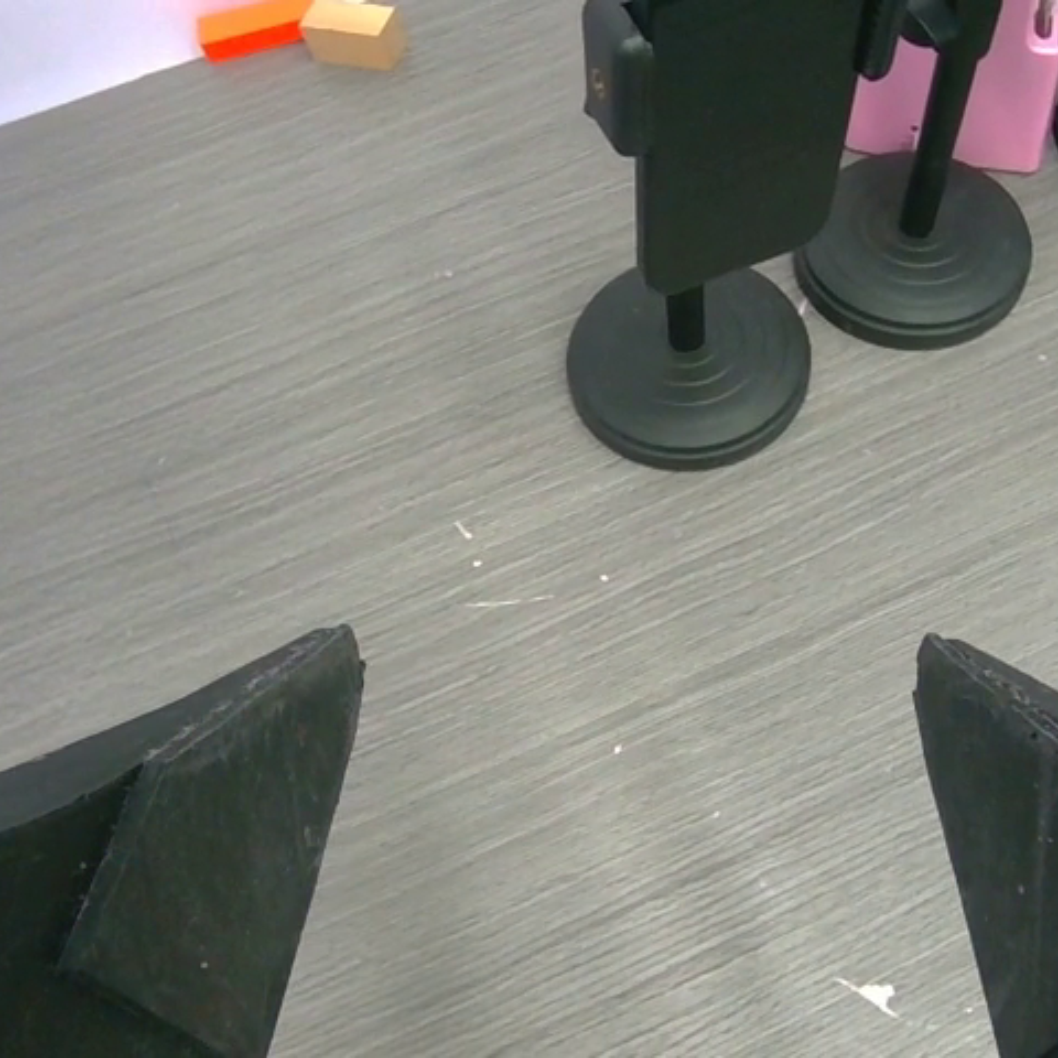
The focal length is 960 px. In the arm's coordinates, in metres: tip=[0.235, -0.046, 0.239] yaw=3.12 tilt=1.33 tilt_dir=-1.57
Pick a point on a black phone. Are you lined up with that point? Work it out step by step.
Black phone: pixel (732, 122)
Going straight down, the gripper lands at: (691, 853)
Offset right in the picture: about 0.022 m
Offset up in the picture: about 0.176 m
Picture right, in the arm's axes = (cos(yaw), sin(yaw)) = (cos(3.12), sin(3.12)) = (-1.000, 0.022)
Picture up, in the arm's axes = (-sin(yaw), cos(yaw)) = (-0.022, -1.000)
Move = offset right * picture right + offset up * picture up = 0.022 * (-1.000, 0.022) + 0.176 * (-0.022, -1.000) = (-0.026, -0.176) m
Goal = tip + move = (0.235, -0.046) + (-0.026, -0.176) = (0.209, -0.222) m
Length of the move = sqrt((-0.026)^2 + (-0.176)^2) = 0.178 m
Lined up (within 0.02 m)? 0.178 >= 0.02, so no
